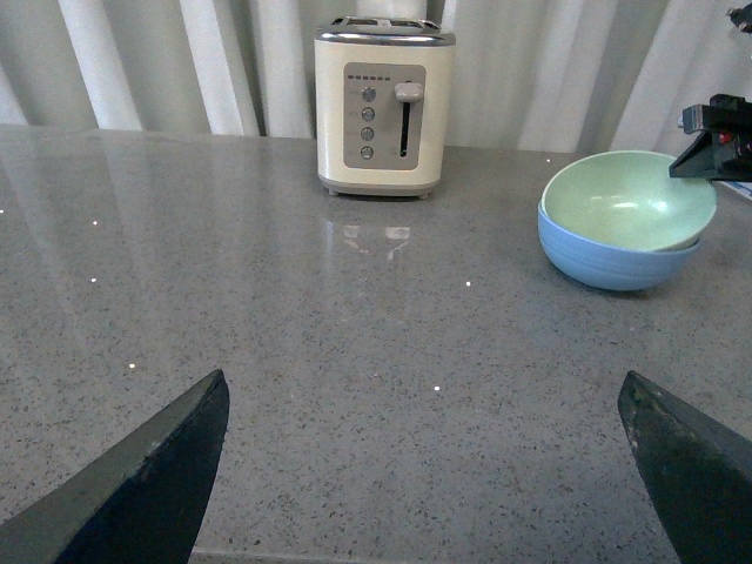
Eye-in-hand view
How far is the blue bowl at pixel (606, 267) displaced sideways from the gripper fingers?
179 millimetres to the right or so.
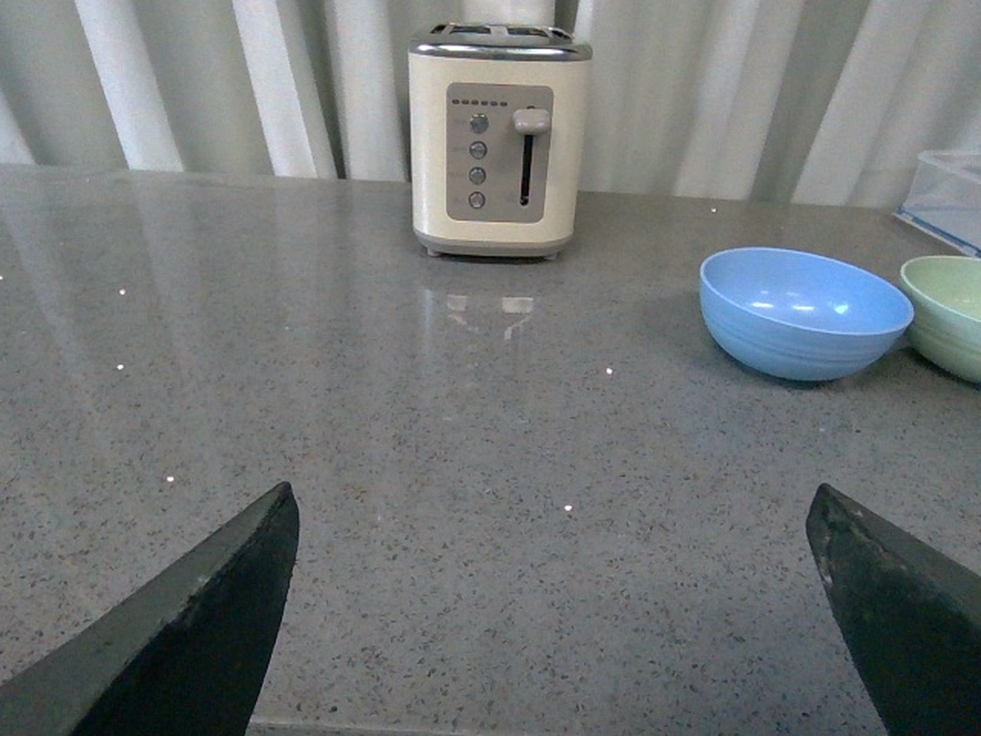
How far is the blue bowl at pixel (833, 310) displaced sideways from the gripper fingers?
246 millimetres to the right or so.
